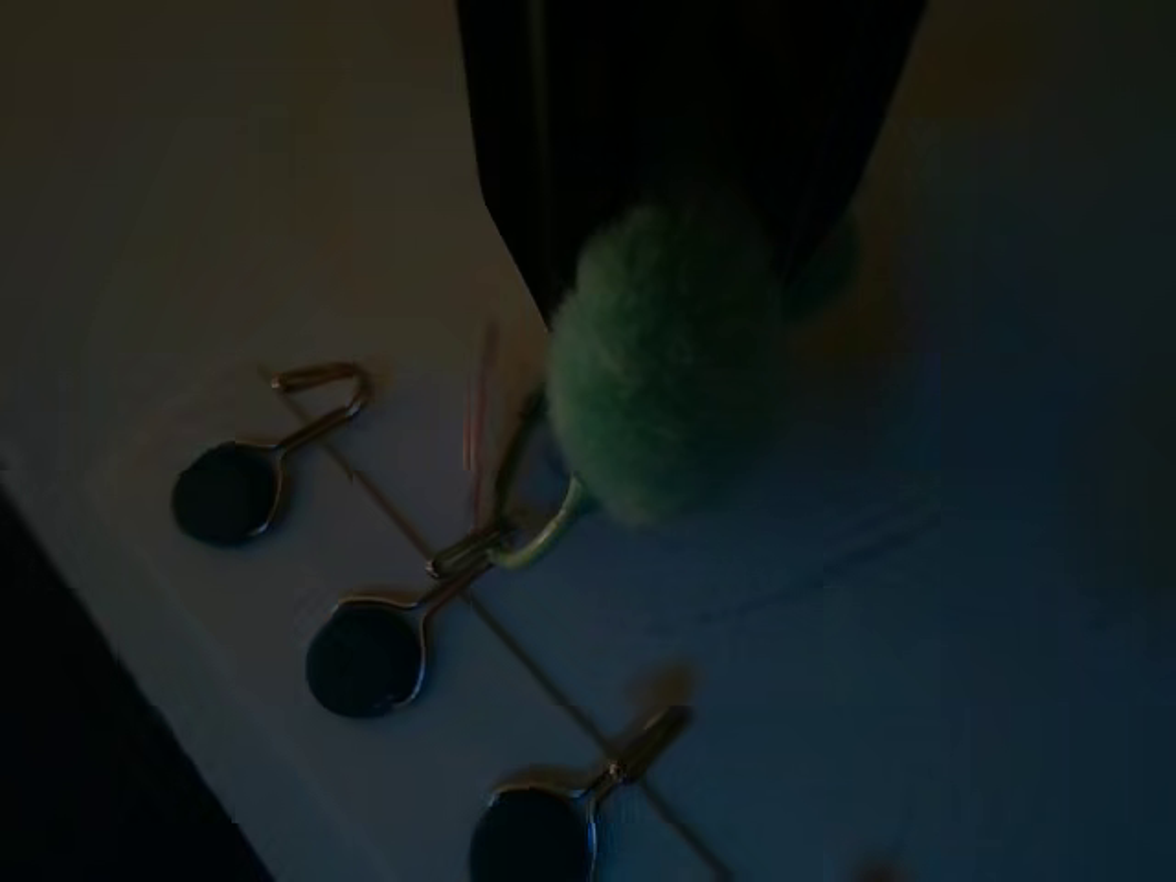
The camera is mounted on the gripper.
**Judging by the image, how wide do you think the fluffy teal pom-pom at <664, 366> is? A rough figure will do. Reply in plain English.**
2 centimeters or so.

